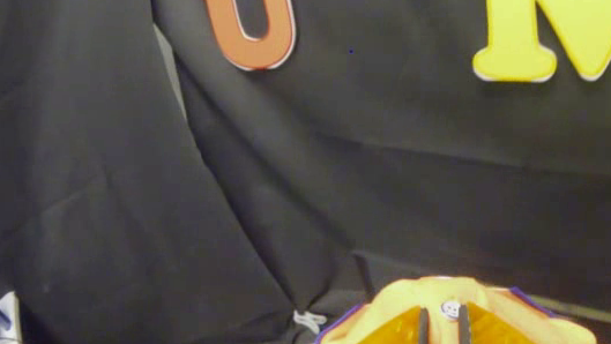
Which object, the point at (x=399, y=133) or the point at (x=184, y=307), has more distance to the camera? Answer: point at (x=184, y=307)
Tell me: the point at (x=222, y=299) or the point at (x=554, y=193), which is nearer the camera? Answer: point at (x=554, y=193)
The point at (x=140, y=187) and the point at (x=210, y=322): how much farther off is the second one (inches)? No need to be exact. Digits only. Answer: 11
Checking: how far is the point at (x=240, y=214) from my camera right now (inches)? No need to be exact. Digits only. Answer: 46
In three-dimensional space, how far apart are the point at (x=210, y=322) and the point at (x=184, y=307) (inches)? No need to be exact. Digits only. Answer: 5
